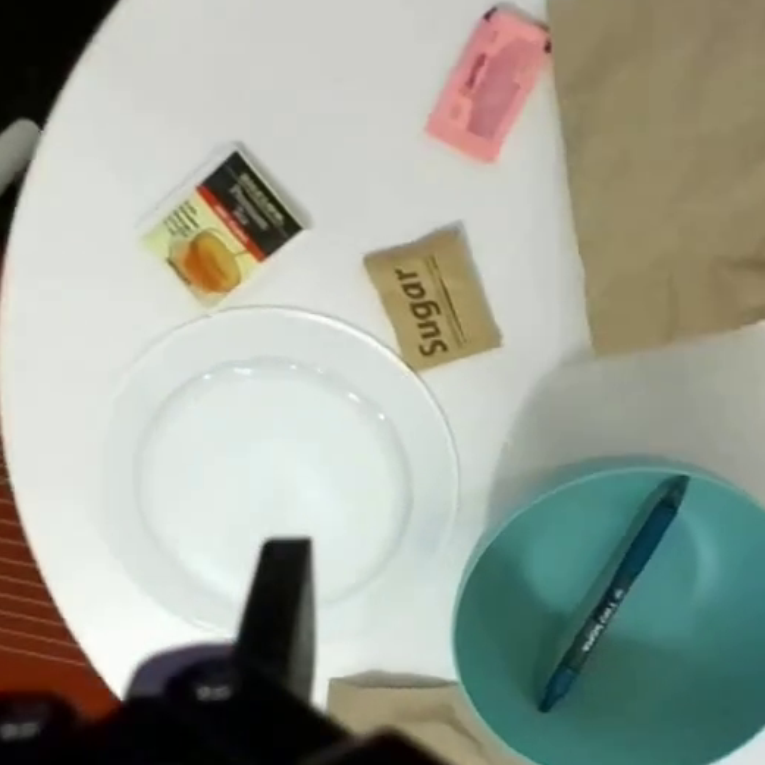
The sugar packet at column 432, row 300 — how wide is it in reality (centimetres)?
Approximately 4.6 cm.

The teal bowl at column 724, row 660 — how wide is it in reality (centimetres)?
Approximately 16.7 cm.

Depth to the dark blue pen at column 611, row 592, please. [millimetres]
536 mm from the camera.

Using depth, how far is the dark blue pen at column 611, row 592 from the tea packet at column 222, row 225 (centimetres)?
Straight line: 25.9 cm.

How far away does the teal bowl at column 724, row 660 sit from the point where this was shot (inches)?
About 21.4 in.

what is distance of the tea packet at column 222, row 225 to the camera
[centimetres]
The depth is 50.1 cm.

